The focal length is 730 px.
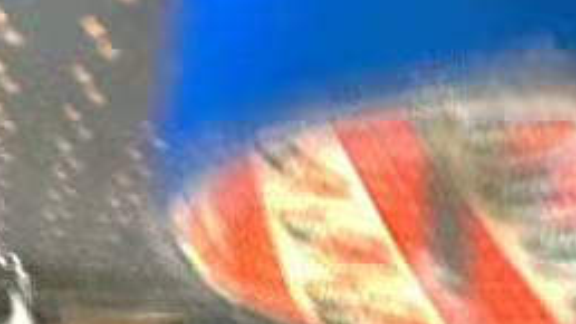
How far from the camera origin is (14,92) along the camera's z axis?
154 millimetres

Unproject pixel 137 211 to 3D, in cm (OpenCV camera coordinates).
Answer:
(-4.4, 1.4, 21.1)

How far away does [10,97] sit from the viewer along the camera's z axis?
15.5 centimetres

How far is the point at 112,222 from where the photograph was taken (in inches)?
8.57

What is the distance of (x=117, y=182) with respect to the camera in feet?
0.635

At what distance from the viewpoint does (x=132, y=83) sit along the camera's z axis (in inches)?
5.96

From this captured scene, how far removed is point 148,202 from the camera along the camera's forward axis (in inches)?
8.02

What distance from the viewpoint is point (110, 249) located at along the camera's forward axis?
23.8 cm

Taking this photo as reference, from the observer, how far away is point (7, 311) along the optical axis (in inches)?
10.87

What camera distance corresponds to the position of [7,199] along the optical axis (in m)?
0.202
